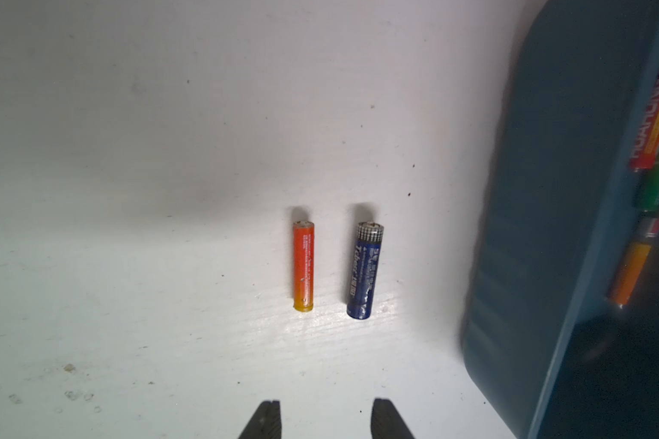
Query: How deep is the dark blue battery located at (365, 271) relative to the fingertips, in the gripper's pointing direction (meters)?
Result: 0.06 m
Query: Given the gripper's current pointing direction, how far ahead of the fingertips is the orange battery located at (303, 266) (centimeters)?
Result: 6 cm
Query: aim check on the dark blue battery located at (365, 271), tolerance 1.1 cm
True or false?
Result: False
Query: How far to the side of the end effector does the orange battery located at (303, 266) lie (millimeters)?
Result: Left: 13 mm
